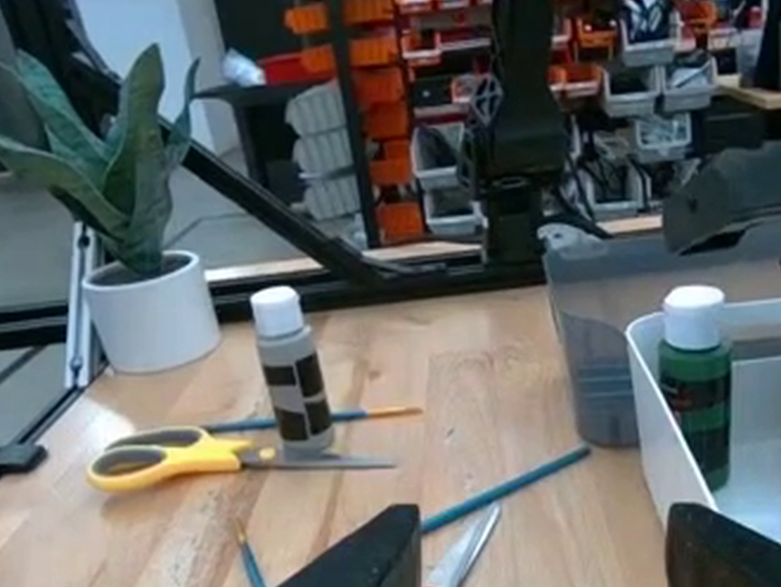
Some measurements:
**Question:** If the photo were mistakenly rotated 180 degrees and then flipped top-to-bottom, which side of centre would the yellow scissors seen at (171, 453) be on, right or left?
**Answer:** Right.

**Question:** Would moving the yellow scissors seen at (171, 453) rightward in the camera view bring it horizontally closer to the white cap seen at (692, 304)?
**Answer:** Yes.

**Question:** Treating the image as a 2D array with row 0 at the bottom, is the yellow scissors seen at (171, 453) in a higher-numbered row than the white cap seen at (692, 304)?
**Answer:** No.

